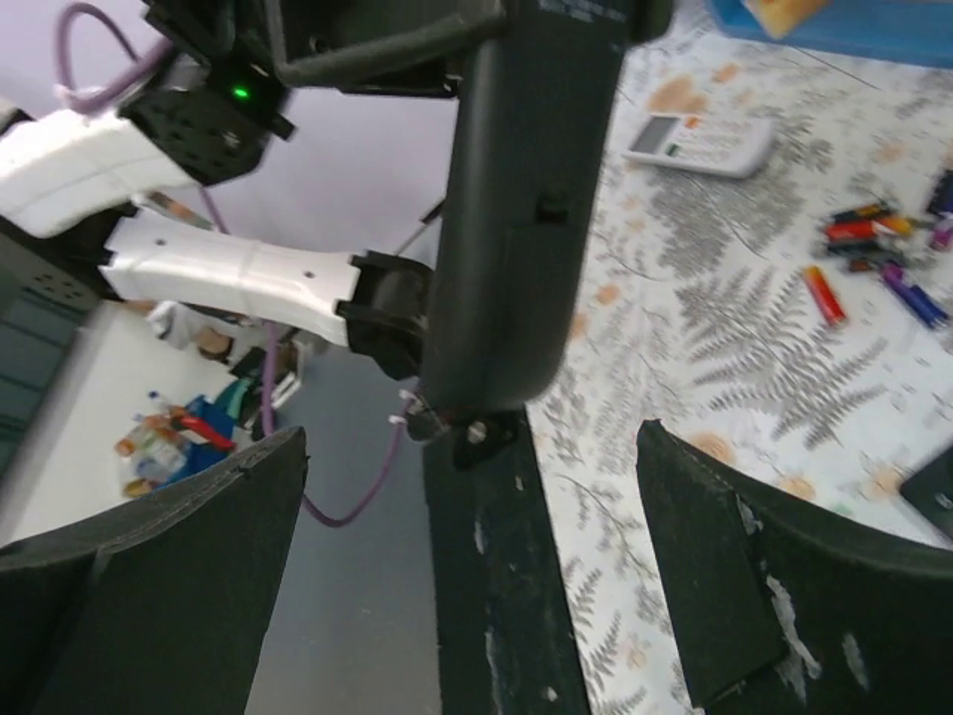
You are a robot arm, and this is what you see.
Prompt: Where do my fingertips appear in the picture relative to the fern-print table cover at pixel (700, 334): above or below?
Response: In the picture, the fingertips are below the fern-print table cover at pixel (700, 334).

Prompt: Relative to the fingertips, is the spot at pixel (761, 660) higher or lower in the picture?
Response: The spot at pixel (761, 660) is lower in the picture.

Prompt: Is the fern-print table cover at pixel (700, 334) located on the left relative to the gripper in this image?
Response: Nope

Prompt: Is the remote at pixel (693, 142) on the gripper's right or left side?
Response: Going by the photo, right.

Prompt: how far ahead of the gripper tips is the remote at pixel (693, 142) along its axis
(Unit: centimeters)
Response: That'd be 34.4 centimeters.

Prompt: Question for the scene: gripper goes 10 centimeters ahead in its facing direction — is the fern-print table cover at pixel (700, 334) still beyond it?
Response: Yep

